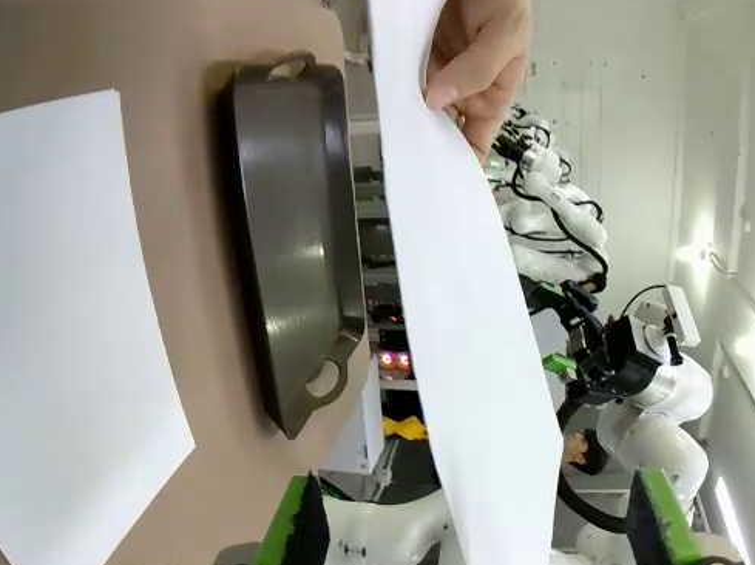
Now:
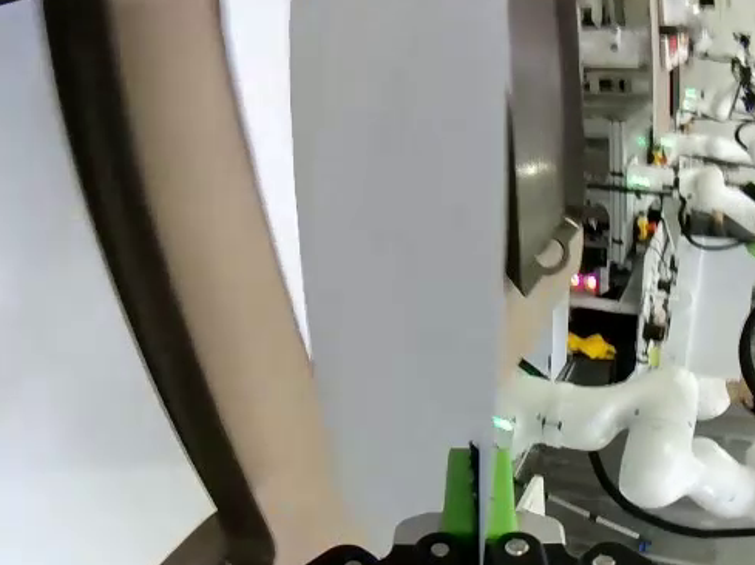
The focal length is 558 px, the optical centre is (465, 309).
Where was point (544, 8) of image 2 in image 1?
[305, 101]
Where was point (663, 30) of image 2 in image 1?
hidden
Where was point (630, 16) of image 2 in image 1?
hidden
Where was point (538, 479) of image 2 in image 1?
out of view
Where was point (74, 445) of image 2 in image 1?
out of view
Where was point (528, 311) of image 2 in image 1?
[306, 442]
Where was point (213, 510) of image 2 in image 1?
out of view
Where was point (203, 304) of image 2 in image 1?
out of view
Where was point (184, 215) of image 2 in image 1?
out of view
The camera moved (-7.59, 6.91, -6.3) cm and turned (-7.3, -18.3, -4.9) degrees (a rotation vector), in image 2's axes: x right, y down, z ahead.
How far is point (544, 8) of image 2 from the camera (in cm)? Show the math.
In image 1: (305, 101)
Lens distortion: too large to triangulate
Depth by eye ≈ 67.4 cm
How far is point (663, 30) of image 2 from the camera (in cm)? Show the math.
In image 1: hidden, so can't triangulate
Depth by eye ≈ 178.5 cm
